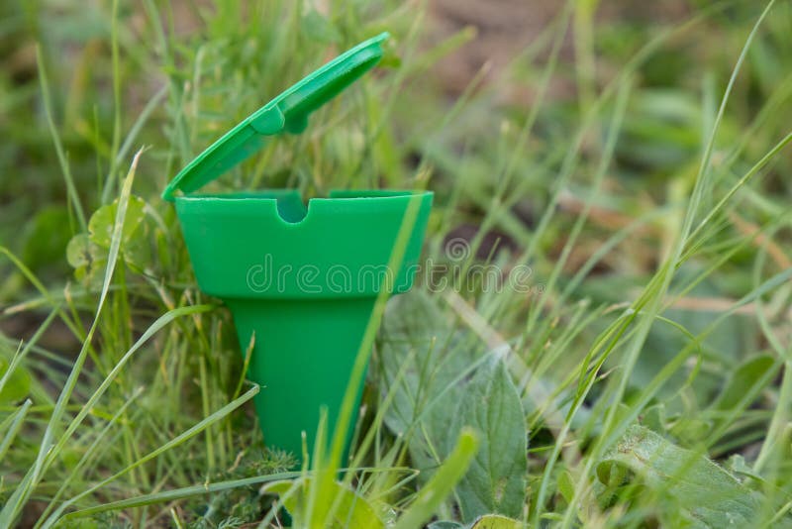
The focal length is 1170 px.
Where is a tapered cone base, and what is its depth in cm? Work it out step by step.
Position in the image: (300, 363)
Edges: (294, 454), (306, 299)
Apparent size = √((306 - 294)² + (454 - 299)²) = 155 px
True size ≈ 4.9 cm
Distance from the camera = focal length × true size / apparent size = 1170 × 4.9 / 155 = 37.0 cm
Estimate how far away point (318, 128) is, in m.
0.449
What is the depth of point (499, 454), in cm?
36.4
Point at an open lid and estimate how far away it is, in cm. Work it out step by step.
Position in the image: (277, 116)
Edges: (162, 197), (386, 37)
Apparent size = √((386 - 162)² + (197 - 37)²) = 275 px
True size ≈ 8.3 cm
Distance from the camera = focal length × true size / apparent size = 1170 × 8.3 / 275 = 35.3 cm
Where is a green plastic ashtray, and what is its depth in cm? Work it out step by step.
Position in the image: (299, 260)
Edges: (296, 84), (299, 456)
Apparent size = √((299 - 296)² + (456 - 84)²) = 372 px
True size ≈ 11.2 cm
Distance from the camera = focal length × true size / apparent size = 1170 × 11.2 / 372 = 35.2 cm
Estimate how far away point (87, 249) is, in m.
0.386
